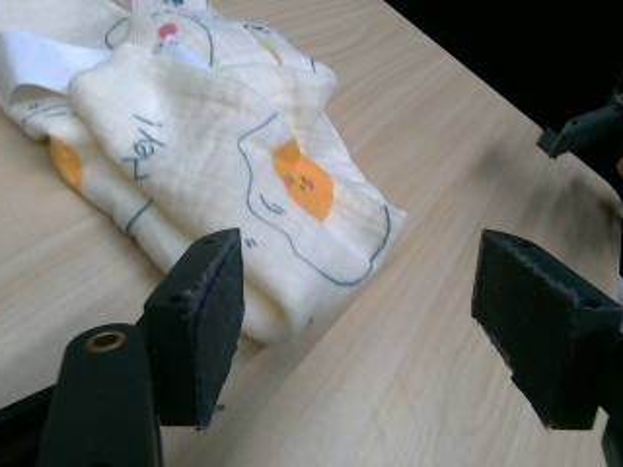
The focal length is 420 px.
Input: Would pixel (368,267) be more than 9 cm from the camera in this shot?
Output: yes
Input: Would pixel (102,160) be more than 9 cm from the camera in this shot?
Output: yes
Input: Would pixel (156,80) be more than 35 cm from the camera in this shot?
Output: no
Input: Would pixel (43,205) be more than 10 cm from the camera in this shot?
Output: yes
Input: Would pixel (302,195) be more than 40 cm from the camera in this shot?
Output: no
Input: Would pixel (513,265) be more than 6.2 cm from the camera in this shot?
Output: yes
